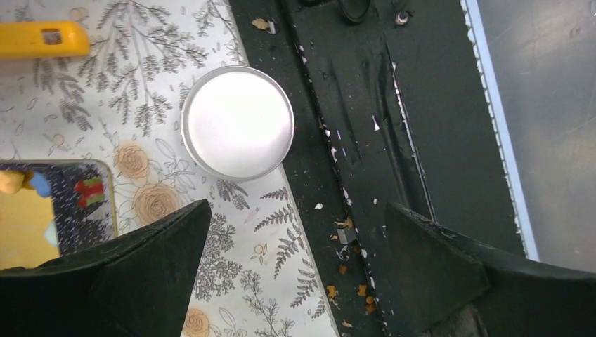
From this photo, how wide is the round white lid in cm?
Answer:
8.7
